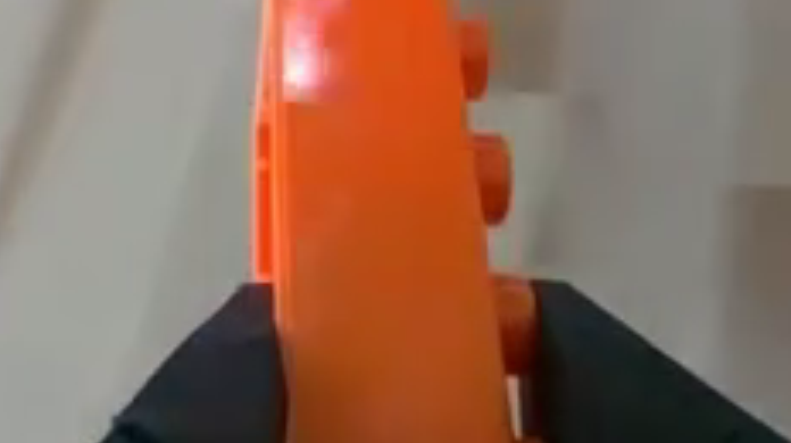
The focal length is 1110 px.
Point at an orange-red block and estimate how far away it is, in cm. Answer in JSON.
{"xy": [366, 212], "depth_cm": 10.2}
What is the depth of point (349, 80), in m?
0.111
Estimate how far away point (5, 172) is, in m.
0.307
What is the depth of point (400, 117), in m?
0.108
